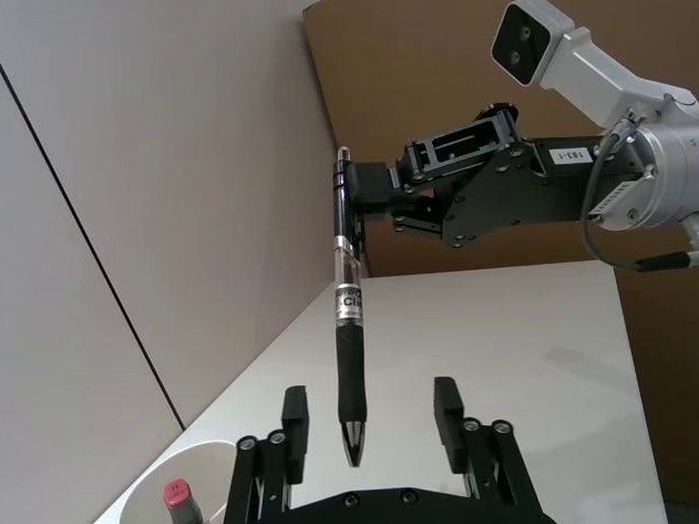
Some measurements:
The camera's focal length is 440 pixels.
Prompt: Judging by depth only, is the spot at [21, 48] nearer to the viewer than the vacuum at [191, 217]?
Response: No vacuum in view.

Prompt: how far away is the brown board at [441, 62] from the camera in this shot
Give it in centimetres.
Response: ~74.2 centimetres.

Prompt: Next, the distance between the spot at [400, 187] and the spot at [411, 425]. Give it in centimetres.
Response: ~32.7 centimetres.

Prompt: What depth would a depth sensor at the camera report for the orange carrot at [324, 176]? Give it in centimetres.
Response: Not in view.

